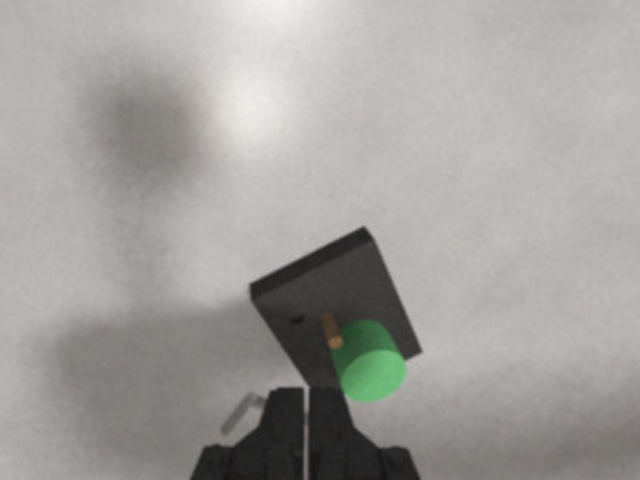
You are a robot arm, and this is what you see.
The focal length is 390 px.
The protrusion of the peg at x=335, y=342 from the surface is 19 mm.
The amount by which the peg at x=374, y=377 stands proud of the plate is 23 mm.
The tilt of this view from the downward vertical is 29°.
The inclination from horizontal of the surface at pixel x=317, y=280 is 0°.
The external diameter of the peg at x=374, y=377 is 33 mm.
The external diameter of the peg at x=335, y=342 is 6 mm.
